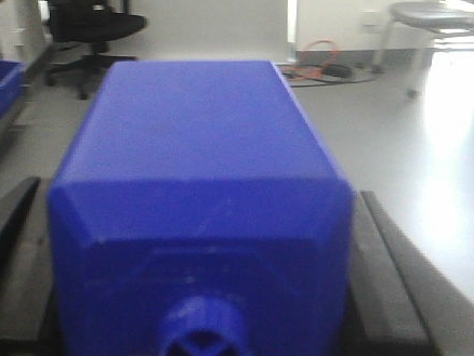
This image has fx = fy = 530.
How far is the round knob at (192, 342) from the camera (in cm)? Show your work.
True size ≈ 1.2 cm
Edges: (160, 342), (247, 342)
Size in the image = 247 - 160 = 87 px
Distance = focal length · true size / size in the image = 530 · 1.2 / 87 = 7.3 cm
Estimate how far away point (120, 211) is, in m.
0.07
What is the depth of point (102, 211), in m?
0.07
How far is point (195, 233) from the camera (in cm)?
7.2
